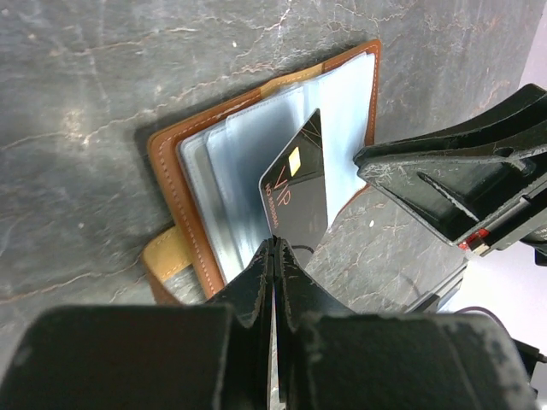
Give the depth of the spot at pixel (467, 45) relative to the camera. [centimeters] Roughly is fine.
Maybe 34 cm.
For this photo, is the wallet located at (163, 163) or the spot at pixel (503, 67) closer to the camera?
The wallet located at (163, 163) is closer.
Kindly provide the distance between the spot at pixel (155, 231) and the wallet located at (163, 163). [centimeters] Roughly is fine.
The distance is about 3 cm.
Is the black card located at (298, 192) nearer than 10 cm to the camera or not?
No
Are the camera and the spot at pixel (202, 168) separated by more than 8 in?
No
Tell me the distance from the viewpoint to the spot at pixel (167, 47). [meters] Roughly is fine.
The camera is 0.12 m from the spot at pixel (167, 47).
